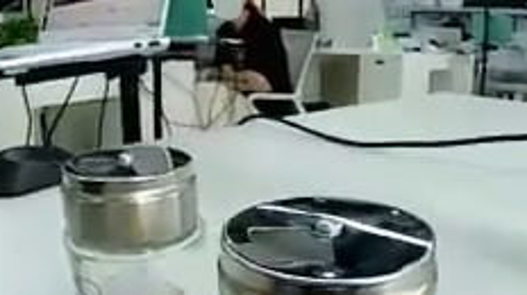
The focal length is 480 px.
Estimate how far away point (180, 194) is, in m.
0.136
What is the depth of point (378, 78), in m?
3.471
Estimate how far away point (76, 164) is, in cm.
13.6
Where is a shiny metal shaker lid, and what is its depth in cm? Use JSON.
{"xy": [325, 280], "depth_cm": 7.9}
